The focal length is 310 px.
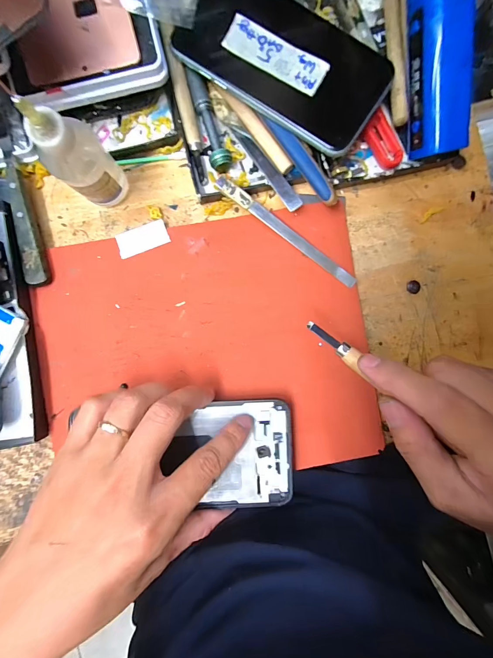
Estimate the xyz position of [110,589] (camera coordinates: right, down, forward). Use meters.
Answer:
(-0.070, 0.133, 0.160)

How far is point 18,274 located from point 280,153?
0.702ft

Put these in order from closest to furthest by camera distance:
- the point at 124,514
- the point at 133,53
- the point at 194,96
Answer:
the point at 124,514, the point at 133,53, the point at 194,96

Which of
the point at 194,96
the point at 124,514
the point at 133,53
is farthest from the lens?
the point at 194,96

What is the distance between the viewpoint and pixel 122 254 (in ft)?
0.796

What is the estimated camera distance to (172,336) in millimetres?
246

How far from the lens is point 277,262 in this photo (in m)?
0.247

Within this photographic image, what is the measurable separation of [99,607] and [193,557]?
21.0 cm

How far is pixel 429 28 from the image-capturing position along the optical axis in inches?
7.91

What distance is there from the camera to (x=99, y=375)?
24.3 centimetres

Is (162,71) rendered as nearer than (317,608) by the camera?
Yes

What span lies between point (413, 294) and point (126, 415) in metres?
0.233

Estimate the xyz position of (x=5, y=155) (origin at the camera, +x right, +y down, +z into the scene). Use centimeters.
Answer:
(-17.7, -12.7, 22.9)

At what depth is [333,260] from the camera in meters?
0.249

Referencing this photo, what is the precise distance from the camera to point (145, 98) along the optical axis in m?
0.233

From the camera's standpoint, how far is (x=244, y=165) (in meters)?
0.247

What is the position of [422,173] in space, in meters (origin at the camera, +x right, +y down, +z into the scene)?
(0.143, -0.126, 0.253)

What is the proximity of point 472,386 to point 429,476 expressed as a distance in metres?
0.059

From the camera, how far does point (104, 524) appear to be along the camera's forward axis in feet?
0.530

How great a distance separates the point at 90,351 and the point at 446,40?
0.324 meters

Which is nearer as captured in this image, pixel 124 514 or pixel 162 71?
pixel 124 514

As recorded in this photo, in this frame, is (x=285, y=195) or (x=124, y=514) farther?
(x=285, y=195)

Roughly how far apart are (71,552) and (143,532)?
4.1 cm
